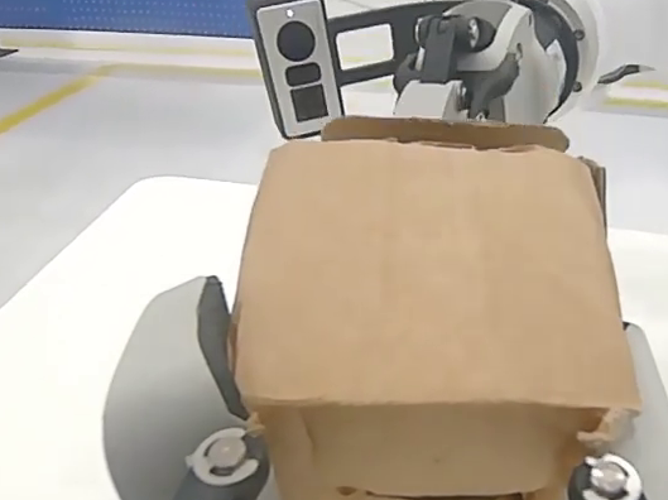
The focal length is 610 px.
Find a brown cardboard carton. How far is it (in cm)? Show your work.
Pixel: (431, 354)
Edge pixels: (234, 359), (629, 359)
Span in pixels = 629 - 234 = 395 px
Actual span ≈ 6.6 cm
Depth = focal length * actual span / span in pixels = 610 * 6.6 / 395 = 10.2 cm
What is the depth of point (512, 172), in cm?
11.8
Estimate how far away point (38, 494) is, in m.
0.316
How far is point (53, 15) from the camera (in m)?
2.895
